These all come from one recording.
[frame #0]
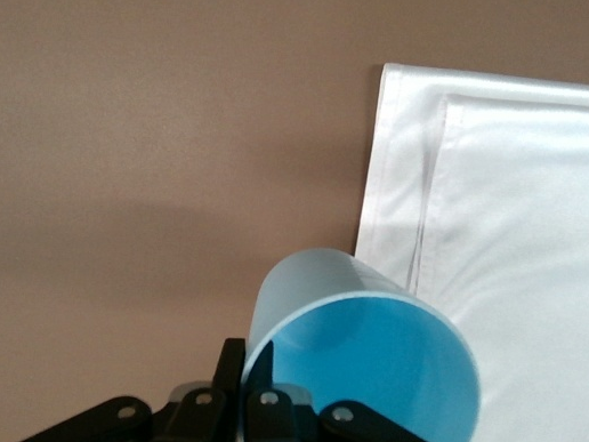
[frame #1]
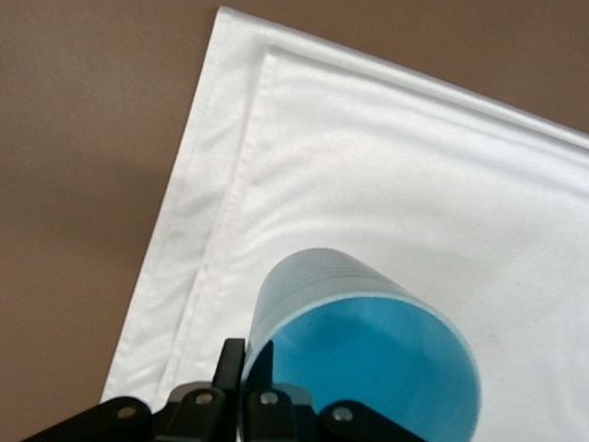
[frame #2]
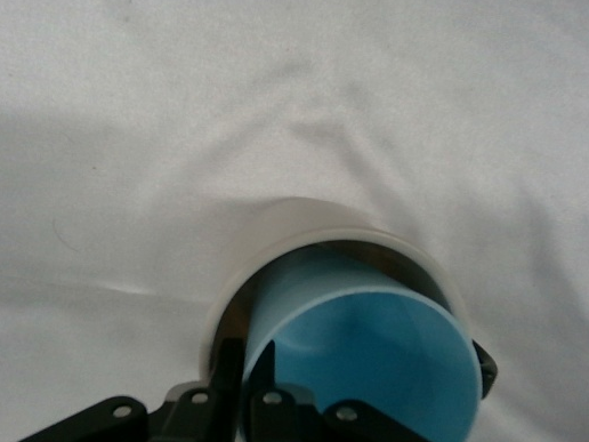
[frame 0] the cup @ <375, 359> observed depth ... 8.2 in
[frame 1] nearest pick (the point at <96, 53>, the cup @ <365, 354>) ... The cup @ <365, 354>
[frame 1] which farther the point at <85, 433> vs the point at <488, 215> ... The point at <488, 215>
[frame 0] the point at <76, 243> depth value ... 12.1 in
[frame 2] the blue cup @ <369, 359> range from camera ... 8.1 in
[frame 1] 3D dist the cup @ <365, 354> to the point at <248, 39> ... 8.9 in
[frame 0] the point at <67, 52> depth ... 11.2 in
